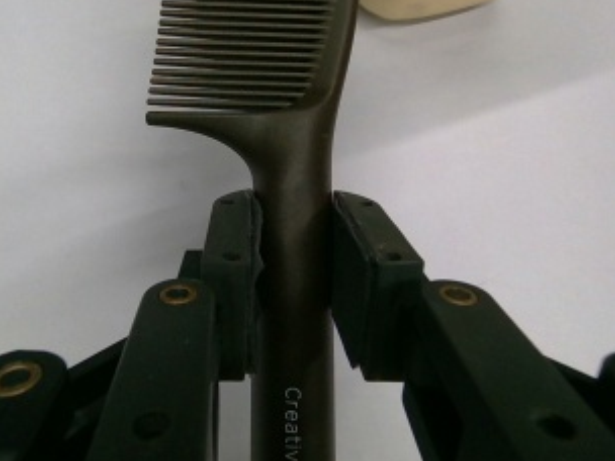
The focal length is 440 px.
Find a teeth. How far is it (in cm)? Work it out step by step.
Location: (239, 45)
Edges: (158, 48), (322, 48)
Span in pixels = 322 - 158 = 164 px
Actual span: about 3.6 cm
Distance from the camera = focal length * actual span / span in pixels = 440 * 3.6 / 164 = 9.7 cm
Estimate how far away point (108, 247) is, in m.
0.14
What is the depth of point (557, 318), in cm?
15.7
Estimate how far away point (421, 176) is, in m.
0.17
